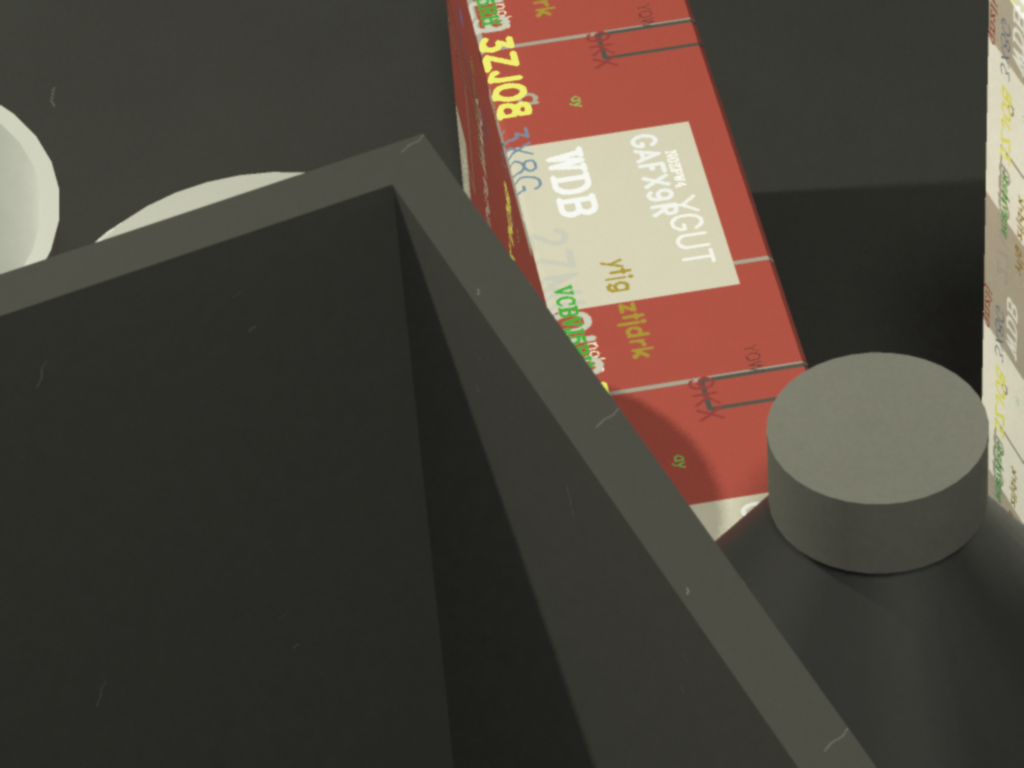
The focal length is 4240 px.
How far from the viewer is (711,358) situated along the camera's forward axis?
665mm

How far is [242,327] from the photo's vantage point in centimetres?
49.0

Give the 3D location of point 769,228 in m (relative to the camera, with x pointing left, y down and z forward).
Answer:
(-0.049, -0.030, 0.814)

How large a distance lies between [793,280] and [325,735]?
0.283 meters

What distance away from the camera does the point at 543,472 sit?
46.7cm

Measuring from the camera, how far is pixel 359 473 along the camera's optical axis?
1.681ft

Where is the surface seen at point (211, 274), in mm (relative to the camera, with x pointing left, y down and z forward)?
(34, -12, 483)

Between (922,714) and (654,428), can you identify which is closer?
(922,714)

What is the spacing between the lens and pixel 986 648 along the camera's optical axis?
1.898 ft

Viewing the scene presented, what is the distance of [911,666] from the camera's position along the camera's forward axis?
0.575m

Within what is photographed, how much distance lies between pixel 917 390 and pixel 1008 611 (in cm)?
3.3

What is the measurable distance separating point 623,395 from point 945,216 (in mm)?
170

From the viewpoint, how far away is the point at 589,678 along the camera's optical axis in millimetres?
477

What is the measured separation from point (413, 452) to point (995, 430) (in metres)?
0.154

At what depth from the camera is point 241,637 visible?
52.1cm

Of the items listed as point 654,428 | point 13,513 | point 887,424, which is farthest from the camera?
point 654,428

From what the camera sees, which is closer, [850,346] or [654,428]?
[654,428]

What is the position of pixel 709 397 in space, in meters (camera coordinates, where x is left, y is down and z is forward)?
(-0.031, 0.002, 0.659)

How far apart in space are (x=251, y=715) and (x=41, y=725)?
29mm

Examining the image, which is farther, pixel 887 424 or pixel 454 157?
pixel 454 157

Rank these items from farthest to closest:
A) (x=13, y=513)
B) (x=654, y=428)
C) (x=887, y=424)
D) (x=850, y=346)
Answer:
(x=850, y=346), (x=654, y=428), (x=887, y=424), (x=13, y=513)

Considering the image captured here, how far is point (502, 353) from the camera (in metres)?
0.466

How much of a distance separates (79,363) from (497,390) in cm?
4.9
